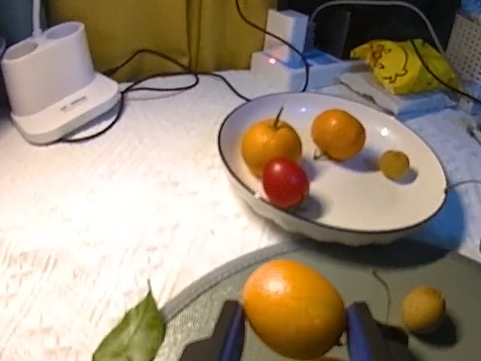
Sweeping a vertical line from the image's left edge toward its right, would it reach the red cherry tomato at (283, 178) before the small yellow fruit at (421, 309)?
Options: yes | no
yes
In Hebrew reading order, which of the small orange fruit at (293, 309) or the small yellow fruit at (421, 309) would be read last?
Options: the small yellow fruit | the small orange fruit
the small orange fruit
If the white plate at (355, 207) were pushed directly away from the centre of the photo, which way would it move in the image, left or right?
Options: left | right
right
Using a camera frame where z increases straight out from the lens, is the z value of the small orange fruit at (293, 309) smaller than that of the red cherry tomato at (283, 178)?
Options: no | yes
yes
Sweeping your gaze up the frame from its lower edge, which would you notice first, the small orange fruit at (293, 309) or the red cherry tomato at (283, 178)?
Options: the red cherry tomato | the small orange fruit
the small orange fruit
